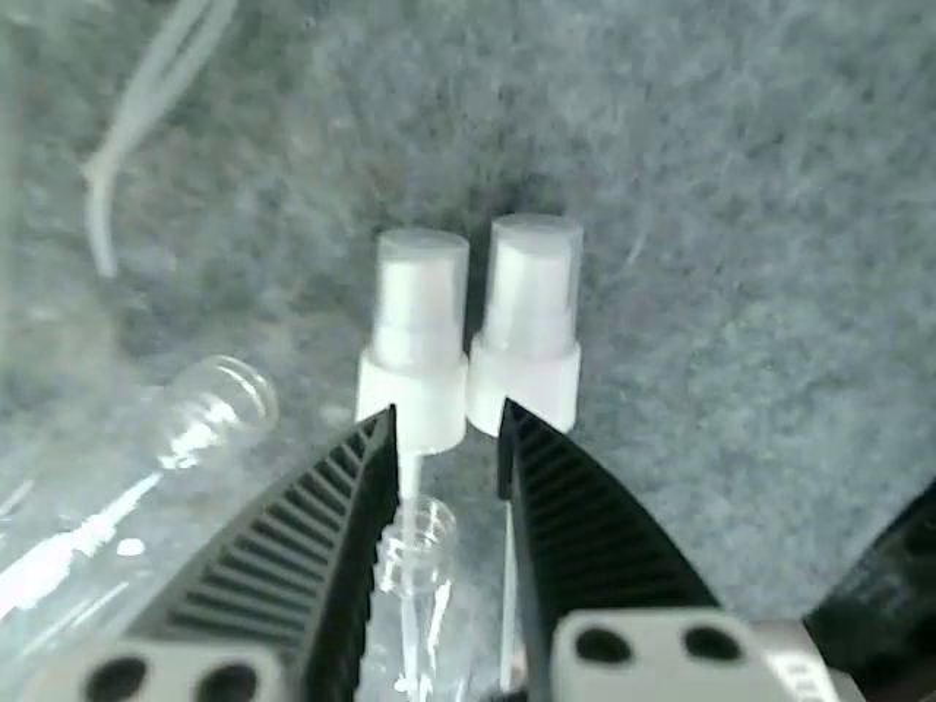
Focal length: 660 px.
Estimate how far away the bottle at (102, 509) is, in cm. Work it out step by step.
Actual span ~ 3.6 cm
Edges: (59, 467), (160, 565)
Span in the image = sqrt((160 - 59)**2 + (565 - 467)**2) = 141 px
Distance = focal length * actual span / span in the image = 660 * 3.6 / 141 = 16.9 cm
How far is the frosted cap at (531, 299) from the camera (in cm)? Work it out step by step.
Actual span ~ 2.7 cm
Edges: (527, 355), (538, 215)
Span in the image = sqrt((538 - 527)**2 + (355 - 215)**2) = 140 px
Distance = focal length * actual span / span in the image = 660 * 2.7 / 140 = 12.7 cm
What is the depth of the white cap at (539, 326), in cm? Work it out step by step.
Actual span ~ 1.9 cm
Edges: (484, 322), (575, 330)
Span in the image = sqrt((575 - 484)**2 + (330 - 322)**2) = 91 px
Distance = focal length * actual span / span in the image = 660 * 1.9 / 91 = 13.8 cm
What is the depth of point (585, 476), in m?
0.10
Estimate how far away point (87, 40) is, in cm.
11.7
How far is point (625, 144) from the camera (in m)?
0.12
